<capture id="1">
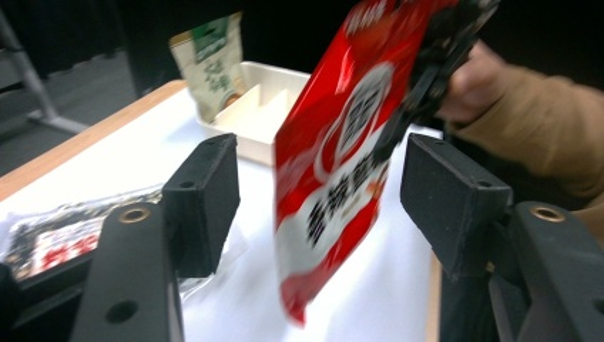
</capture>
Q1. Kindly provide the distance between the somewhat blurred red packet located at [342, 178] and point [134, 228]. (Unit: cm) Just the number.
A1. 14.8

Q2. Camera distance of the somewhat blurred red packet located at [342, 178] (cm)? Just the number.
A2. 20.2

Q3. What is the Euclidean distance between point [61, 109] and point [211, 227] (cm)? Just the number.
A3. 220.7

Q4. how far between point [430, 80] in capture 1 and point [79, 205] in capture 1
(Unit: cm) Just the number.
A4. 39.9

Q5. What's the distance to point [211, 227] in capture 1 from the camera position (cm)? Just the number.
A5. 8.1

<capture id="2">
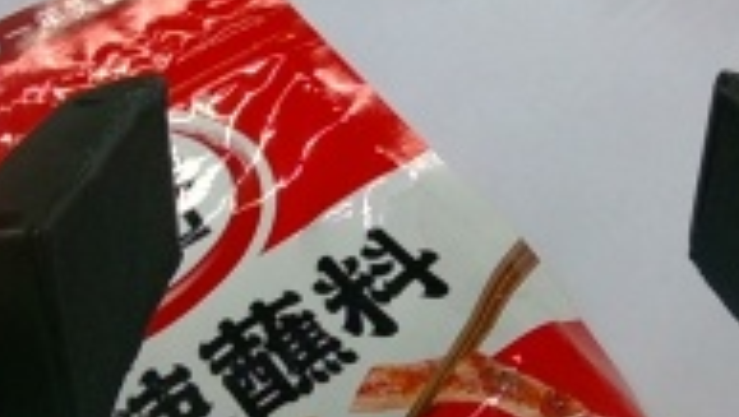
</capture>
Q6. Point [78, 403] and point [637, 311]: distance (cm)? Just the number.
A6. 13.9

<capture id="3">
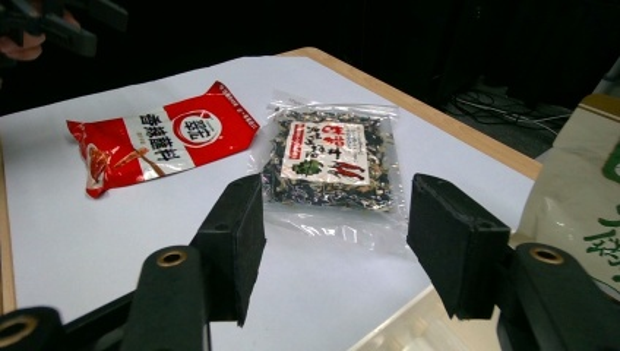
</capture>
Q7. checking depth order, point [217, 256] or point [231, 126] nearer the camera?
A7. point [217, 256]

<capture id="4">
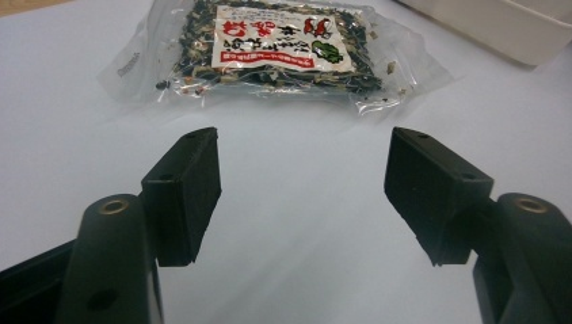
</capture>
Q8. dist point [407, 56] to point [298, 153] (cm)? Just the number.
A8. 15.2

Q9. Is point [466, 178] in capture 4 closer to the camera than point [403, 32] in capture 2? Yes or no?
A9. yes

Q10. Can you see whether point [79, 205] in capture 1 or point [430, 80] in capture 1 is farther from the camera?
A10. point [79, 205] in capture 1

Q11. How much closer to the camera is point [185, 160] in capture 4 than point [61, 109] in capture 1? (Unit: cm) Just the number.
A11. 169.1

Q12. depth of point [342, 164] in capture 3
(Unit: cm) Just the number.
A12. 37.3

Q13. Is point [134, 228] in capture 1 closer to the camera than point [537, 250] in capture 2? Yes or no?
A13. yes

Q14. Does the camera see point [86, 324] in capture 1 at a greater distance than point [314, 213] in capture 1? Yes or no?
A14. no

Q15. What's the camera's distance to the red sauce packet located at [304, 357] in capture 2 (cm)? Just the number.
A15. 17.6

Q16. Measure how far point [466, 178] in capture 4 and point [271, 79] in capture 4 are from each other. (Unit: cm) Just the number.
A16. 17.8

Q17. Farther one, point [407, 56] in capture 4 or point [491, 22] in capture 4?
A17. point [491, 22] in capture 4

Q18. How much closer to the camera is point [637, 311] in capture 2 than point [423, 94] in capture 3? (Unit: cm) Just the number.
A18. 145.2

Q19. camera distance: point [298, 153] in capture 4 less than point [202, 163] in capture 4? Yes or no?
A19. no

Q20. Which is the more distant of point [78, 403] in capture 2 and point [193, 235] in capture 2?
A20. point [193, 235] in capture 2

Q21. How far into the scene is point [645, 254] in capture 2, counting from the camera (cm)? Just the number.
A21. 19.5

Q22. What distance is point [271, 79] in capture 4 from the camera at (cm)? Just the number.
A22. 22.9

